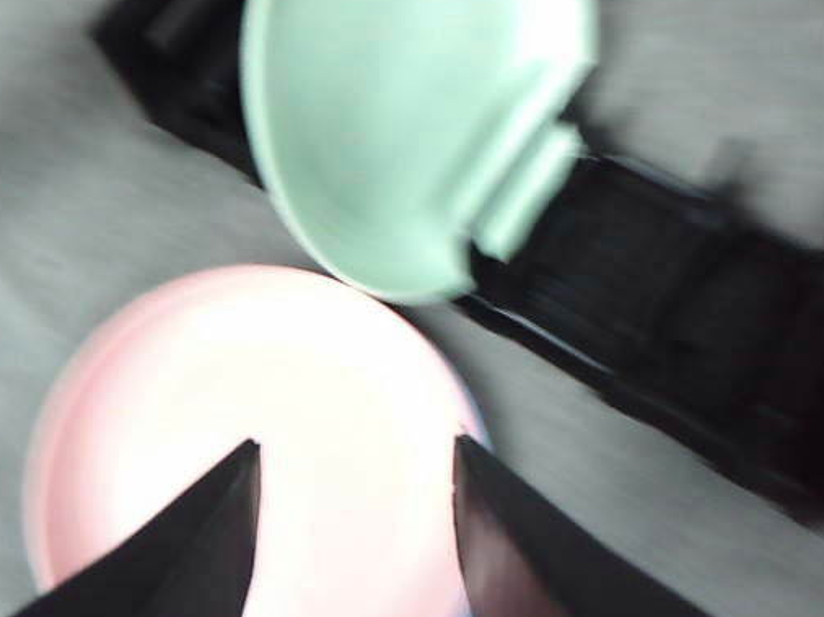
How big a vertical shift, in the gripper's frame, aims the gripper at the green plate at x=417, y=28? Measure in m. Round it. 0.06 m up.
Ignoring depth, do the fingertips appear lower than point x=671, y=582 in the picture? No.
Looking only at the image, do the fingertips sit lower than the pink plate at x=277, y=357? Yes.
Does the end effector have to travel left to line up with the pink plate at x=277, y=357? Yes.
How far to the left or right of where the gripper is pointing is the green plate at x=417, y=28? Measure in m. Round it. 0.03 m right.
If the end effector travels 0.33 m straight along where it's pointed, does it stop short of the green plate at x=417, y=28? No.
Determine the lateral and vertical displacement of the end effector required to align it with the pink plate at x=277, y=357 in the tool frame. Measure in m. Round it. 0.04 m left, then 0.10 m down.
